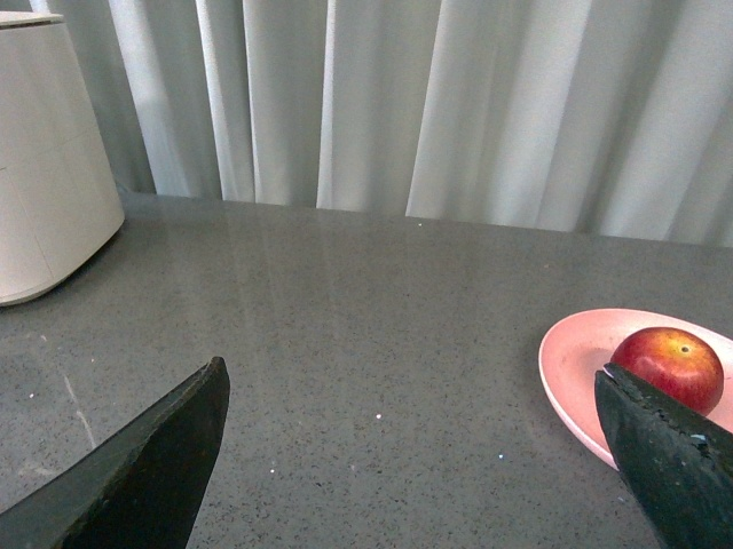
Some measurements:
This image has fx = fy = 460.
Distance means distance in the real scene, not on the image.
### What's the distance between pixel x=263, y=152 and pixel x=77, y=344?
Around 15.4 inches.

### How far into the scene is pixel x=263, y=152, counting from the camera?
Around 28.4 inches.

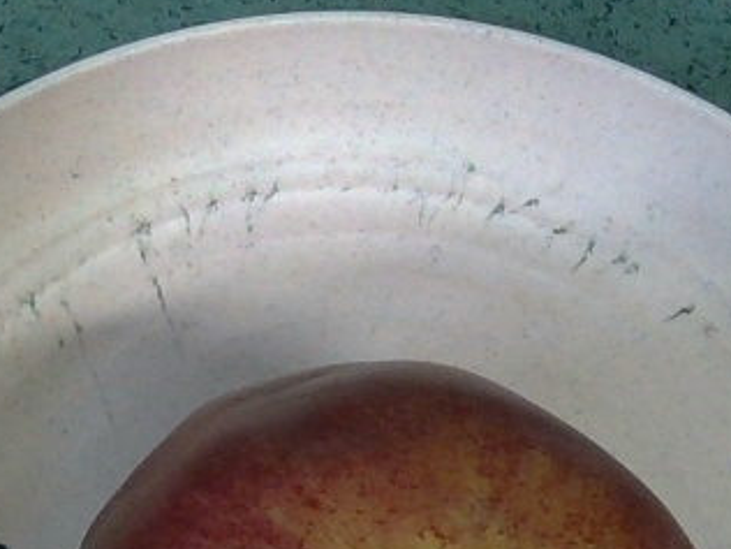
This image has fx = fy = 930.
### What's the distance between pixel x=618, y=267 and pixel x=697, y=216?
Around 0.6 inches.

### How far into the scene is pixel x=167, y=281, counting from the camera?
Around 6.4 inches.

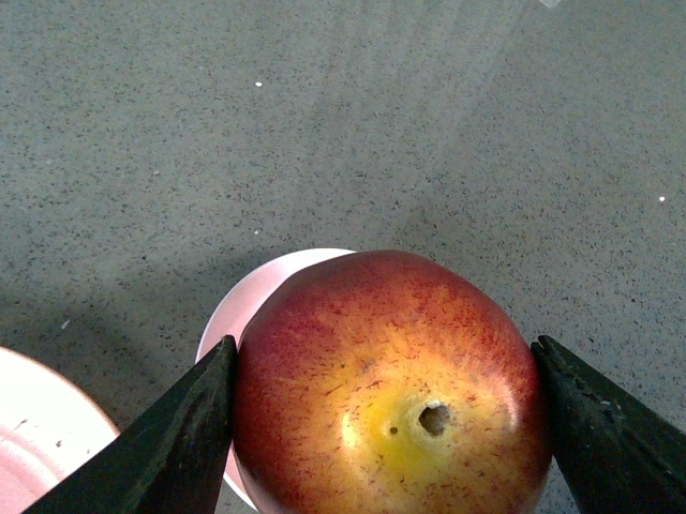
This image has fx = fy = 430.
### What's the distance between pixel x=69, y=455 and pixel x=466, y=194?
Around 10.6 inches.

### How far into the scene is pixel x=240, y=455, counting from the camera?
Around 3.3 inches.

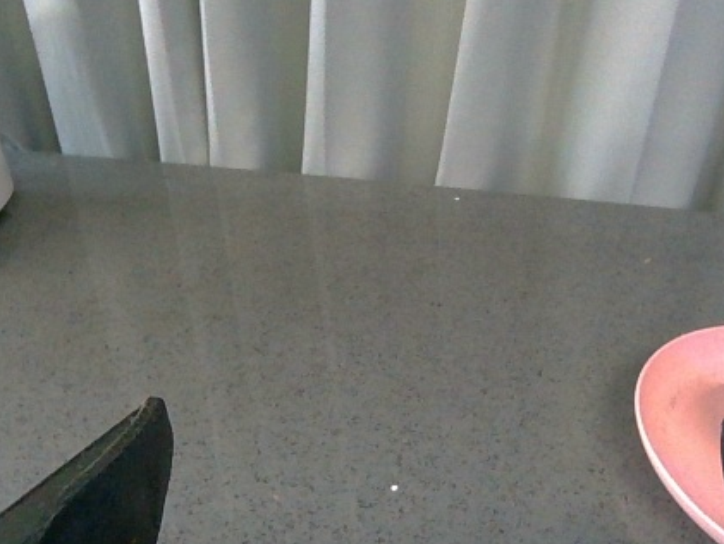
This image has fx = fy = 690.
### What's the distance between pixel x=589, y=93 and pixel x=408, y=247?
Around 9.2 inches.

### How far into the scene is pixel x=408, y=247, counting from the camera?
Around 25.3 inches.

